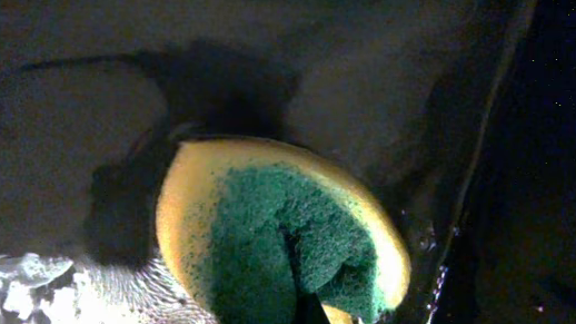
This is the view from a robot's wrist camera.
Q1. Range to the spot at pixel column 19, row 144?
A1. 8.4cm

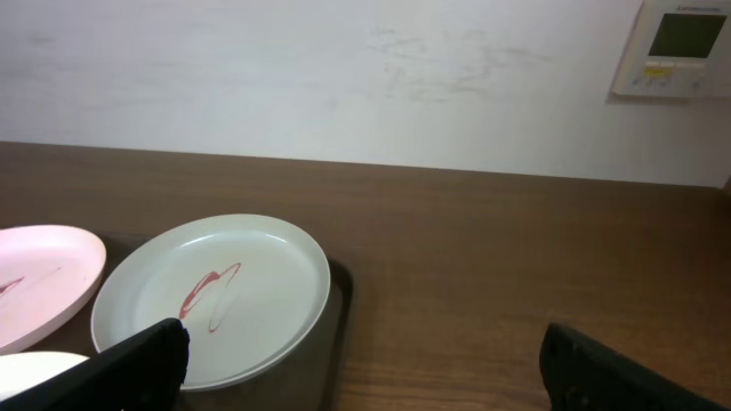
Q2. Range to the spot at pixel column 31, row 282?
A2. 34.4cm

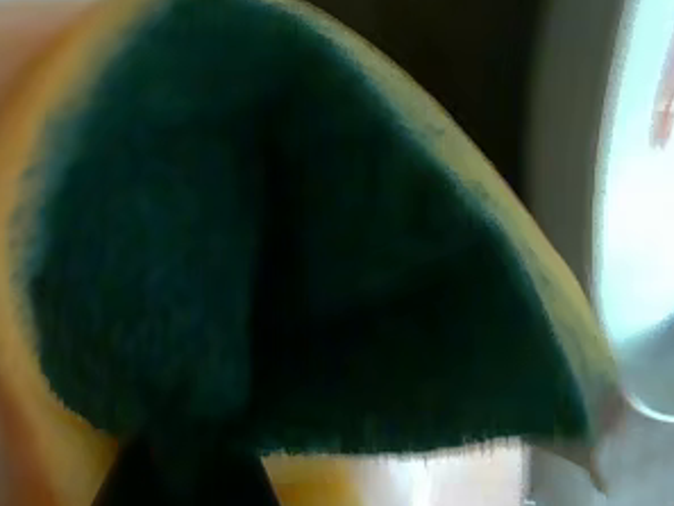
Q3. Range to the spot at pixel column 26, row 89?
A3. 9.1cm

